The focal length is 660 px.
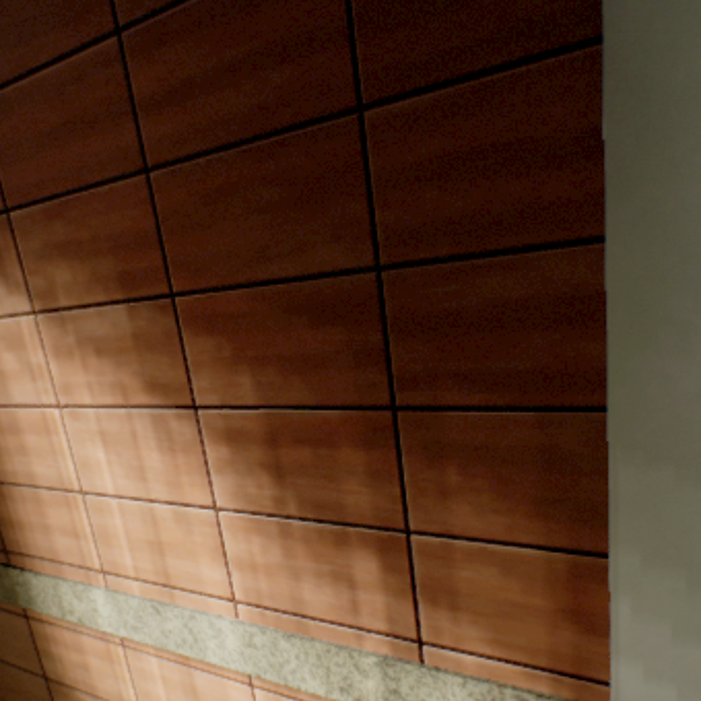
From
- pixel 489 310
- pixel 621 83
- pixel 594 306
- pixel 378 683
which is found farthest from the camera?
pixel 378 683

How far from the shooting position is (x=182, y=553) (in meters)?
3.21

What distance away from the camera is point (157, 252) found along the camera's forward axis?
287 cm

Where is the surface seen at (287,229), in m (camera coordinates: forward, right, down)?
(2.53, -0.24, -0.42)

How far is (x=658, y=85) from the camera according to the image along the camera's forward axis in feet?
6.12

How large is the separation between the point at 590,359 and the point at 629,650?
989 millimetres

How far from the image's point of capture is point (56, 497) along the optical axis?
3.67 metres

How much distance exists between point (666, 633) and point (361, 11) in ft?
7.16

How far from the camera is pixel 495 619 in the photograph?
2.40 meters

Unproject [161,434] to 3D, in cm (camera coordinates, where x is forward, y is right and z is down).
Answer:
(310, -91, 41)

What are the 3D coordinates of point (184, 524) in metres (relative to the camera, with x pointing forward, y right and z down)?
(3.16, -0.83, 0.88)

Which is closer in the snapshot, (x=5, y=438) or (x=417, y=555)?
(x=417, y=555)

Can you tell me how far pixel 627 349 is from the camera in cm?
200

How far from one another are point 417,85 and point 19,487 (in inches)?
127

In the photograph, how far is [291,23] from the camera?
2371 millimetres

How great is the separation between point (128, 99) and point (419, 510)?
1.99m

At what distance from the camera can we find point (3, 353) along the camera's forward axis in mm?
3610

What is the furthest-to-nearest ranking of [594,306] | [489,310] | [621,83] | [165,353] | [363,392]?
[165,353], [363,392], [489,310], [594,306], [621,83]

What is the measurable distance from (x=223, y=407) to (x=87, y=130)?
130cm

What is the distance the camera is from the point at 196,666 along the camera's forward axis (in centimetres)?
336

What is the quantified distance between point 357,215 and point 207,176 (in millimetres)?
679

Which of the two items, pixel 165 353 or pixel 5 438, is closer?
pixel 165 353

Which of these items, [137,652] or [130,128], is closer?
[130,128]
